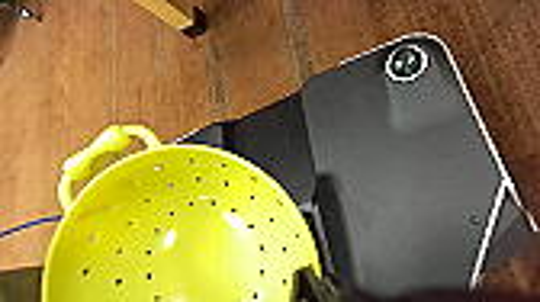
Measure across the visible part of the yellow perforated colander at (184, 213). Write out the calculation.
Actual size ≈ 11.3 cm
Endpoints: (65, 213), (297, 213)
Size in the image = 297 - 65 = 232 px
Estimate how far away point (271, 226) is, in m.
0.159
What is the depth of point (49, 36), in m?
1.767
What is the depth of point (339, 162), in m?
0.453
